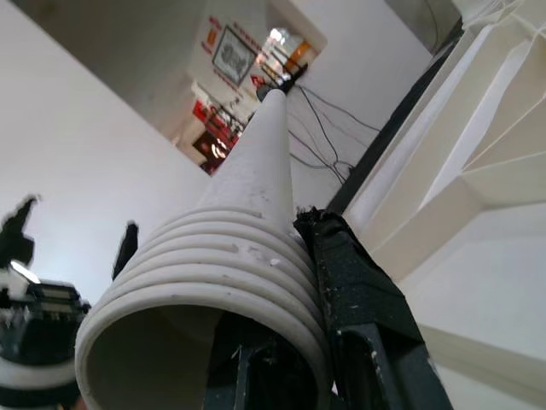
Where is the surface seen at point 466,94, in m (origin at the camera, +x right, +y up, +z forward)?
(0.231, 0.128, 0.414)

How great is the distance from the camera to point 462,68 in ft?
1.47

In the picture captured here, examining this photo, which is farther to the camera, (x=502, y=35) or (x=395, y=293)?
(x=502, y=35)

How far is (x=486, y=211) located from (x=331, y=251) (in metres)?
0.23

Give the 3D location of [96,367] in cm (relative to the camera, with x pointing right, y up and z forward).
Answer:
(-3.7, -3.5, 7.2)

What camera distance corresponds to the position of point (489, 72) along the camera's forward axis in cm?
42.1

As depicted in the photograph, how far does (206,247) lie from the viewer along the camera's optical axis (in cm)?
7.1

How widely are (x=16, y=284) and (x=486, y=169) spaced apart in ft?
1.11

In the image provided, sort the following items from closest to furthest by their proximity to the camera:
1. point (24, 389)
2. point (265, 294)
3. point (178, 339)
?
point (265, 294) < point (178, 339) < point (24, 389)

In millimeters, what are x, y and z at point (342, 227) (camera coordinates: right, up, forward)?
(17, -7, 84)

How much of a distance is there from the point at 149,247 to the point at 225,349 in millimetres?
29

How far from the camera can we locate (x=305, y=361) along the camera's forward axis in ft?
0.20

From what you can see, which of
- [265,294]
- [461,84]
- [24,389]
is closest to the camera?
[265,294]

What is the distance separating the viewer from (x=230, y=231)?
0.08 metres

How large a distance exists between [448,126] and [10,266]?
1.395 ft

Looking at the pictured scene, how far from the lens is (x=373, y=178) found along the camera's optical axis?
37.6 centimetres

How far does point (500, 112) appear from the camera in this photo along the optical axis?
295 millimetres

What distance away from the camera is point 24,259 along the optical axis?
0.25m

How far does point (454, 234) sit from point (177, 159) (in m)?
0.83

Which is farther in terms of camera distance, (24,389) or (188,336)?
(24,389)

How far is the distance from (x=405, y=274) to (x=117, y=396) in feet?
0.76

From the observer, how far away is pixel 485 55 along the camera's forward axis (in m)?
0.44

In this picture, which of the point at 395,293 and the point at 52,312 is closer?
the point at 395,293
